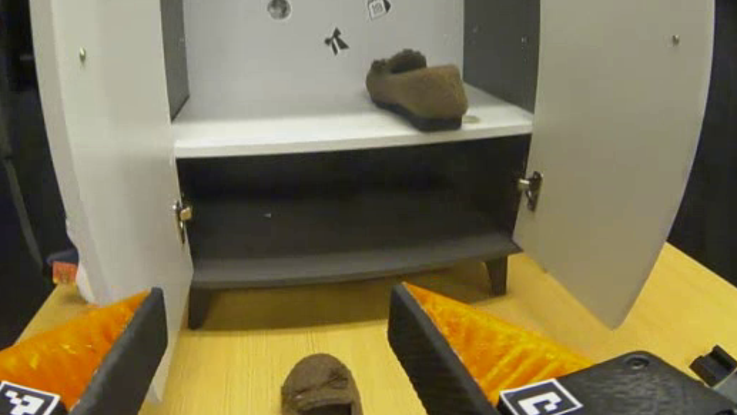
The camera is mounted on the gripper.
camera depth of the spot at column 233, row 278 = 56.1 cm
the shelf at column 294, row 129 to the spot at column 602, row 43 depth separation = 15.8 cm
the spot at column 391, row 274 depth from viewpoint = 60.1 cm
